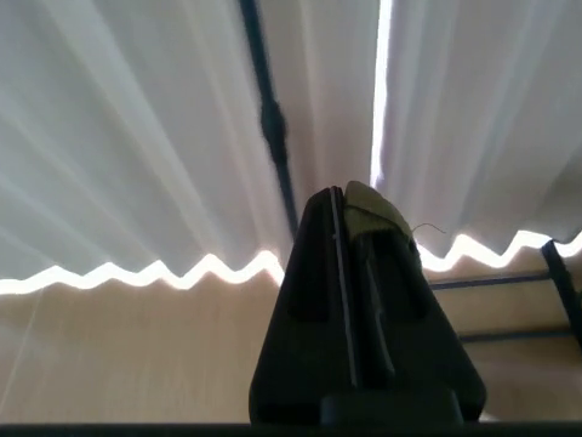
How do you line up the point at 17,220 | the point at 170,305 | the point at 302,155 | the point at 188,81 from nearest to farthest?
1. the point at 188,81
2. the point at 302,155
3. the point at 17,220
4. the point at 170,305

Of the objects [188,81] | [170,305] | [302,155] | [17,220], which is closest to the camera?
[188,81]

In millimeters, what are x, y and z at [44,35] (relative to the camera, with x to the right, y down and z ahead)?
(-368, -273, 612)

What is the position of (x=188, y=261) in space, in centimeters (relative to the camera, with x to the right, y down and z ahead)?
(-32.4, 13.6, 128.8)

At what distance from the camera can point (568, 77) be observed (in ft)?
2.178

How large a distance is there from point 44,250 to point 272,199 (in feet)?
2.460

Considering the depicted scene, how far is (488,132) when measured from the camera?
758 millimetres

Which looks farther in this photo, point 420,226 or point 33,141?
point 420,226

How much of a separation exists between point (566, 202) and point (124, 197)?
3.670 feet

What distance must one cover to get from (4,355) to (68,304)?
0.233 meters

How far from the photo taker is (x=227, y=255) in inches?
47.02

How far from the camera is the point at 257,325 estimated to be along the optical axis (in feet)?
3.991

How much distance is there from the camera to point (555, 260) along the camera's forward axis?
1160 millimetres

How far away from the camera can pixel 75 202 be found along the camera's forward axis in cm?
97.7

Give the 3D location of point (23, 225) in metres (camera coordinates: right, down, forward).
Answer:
(-0.708, 0.018, 1.091)

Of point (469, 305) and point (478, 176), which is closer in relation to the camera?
point (478, 176)

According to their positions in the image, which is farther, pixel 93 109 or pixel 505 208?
pixel 505 208

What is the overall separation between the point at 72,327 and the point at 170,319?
329mm

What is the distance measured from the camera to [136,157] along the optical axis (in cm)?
87.2

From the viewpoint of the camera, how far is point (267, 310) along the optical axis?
1.240m

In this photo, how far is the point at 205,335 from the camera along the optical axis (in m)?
1.231

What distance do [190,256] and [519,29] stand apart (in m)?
1.040

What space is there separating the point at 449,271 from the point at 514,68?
0.720m
